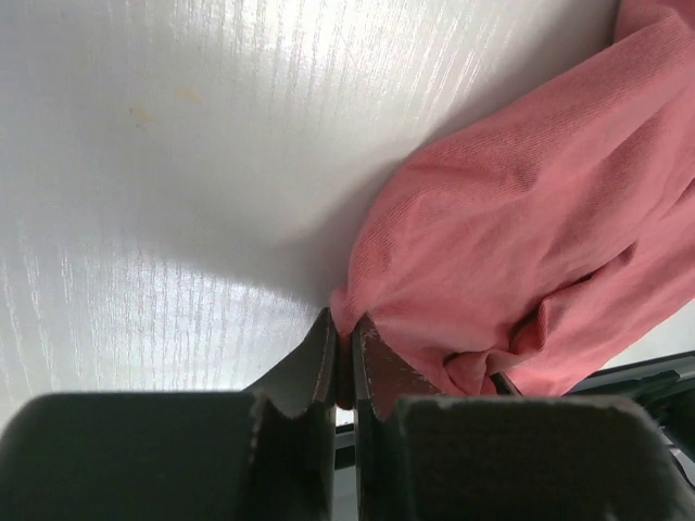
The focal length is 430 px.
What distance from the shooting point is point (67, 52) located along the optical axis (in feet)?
0.28

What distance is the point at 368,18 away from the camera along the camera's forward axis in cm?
10.2

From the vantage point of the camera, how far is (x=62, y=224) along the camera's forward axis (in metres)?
0.10

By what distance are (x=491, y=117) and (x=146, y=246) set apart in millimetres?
108

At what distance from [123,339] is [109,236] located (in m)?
0.04

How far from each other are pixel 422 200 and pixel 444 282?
1.88 inches

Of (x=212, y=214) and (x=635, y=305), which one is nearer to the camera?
(x=212, y=214)

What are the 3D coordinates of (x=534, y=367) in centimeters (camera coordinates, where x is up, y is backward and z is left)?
(-5.6, -23.8, -10.6)

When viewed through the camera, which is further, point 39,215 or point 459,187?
point 459,187

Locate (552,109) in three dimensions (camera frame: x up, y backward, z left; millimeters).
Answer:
(48, -127, -62)

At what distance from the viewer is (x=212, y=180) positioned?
0.11 metres

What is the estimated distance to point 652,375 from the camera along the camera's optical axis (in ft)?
1.26

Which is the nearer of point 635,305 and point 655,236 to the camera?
point 655,236

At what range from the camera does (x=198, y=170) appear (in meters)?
0.11

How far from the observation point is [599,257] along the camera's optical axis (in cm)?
19.3

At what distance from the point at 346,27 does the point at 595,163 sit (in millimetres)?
108

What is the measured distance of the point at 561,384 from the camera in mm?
268
